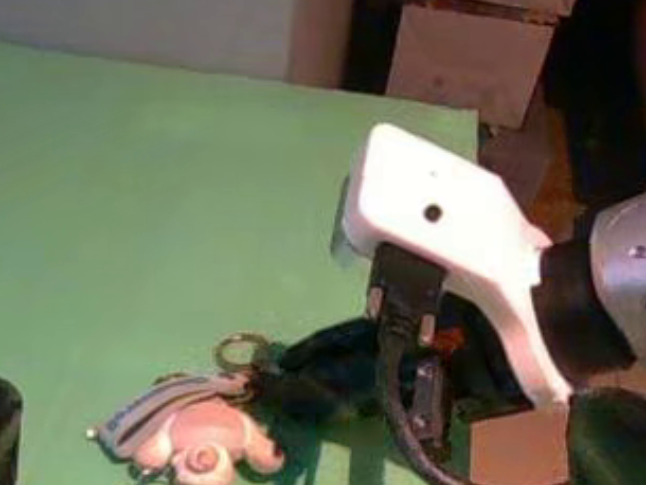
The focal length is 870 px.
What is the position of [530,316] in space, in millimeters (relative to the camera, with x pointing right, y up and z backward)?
(65, -24, -277)

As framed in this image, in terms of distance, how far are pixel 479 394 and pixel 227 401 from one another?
96mm

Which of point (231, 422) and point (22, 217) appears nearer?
point (231, 422)

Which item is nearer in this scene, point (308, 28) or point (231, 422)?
point (231, 422)

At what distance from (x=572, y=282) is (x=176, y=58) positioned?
14.34 inches

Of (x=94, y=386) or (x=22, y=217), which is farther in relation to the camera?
(x=22, y=217)

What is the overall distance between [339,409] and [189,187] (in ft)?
0.53

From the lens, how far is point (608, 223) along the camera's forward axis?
0.917ft

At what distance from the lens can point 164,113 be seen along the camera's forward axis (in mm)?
495

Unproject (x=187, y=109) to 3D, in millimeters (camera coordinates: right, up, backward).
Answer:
(-78, 76, -502)

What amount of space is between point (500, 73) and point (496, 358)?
0.84 meters

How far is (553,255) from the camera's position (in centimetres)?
28.5

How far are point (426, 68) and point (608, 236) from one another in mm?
832

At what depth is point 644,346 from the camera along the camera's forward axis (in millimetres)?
271

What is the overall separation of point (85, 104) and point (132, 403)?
0.23 metres

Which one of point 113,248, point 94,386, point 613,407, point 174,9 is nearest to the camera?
point 613,407

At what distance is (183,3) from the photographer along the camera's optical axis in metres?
0.55

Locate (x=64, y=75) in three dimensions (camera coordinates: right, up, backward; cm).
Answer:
(-15.3, 9.9, -51.0)

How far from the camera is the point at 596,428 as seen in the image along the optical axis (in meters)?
0.10

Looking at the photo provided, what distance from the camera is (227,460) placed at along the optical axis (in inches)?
11.98

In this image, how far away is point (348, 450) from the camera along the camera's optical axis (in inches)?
12.85

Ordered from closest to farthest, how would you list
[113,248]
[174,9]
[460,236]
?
[460,236], [113,248], [174,9]

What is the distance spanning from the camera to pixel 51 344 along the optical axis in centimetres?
34.5
